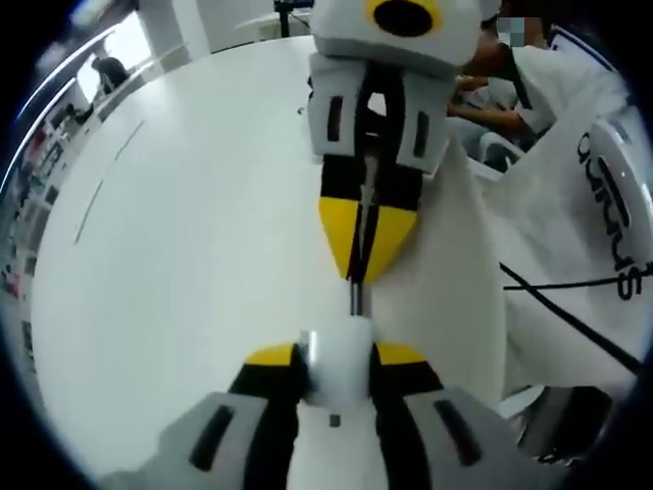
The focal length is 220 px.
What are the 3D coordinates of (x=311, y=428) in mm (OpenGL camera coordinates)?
(-12, -118, -100)

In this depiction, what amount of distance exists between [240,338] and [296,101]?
0.880 feet

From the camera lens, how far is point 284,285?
140 mm

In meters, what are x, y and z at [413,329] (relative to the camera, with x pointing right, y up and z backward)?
(0.054, -0.055, -0.126)

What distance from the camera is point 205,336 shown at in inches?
4.92

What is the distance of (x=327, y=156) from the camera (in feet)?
0.341

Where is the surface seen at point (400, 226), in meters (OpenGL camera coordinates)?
(0.037, 0.010, -0.111)

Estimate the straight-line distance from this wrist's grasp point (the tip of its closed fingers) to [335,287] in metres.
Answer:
0.027

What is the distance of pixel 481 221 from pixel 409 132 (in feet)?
0.380

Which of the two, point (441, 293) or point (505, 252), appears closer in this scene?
point (441, 293)

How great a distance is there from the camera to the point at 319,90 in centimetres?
9.4

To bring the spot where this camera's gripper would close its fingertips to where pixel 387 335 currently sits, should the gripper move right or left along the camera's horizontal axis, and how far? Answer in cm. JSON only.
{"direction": "right", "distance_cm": 3.8}

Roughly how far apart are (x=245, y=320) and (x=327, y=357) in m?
0.068

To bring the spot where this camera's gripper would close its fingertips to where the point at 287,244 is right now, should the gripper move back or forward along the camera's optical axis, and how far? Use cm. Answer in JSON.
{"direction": "forward", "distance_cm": 2.7}

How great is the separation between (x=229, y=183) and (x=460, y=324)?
223 millimetres

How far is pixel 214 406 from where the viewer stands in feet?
0.151

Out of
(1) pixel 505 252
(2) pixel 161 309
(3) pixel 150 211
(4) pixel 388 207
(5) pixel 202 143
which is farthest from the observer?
(1) pixel 505 252

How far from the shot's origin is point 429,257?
5.70 inches

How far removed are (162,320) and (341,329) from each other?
14.7cm

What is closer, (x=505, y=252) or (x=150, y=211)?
(x=150, y=211)

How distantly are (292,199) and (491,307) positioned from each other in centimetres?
18.1

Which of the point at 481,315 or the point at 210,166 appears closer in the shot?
the point at 481,315

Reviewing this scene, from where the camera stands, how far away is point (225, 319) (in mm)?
130

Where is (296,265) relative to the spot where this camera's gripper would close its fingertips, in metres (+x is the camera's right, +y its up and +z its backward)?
(-0.021, 0.036, -0.021)

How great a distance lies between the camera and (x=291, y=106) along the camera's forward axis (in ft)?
0.736

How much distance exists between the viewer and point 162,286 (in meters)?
0.139

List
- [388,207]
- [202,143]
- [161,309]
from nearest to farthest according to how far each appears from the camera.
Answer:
[388,207]
[161,309]
[202,143]
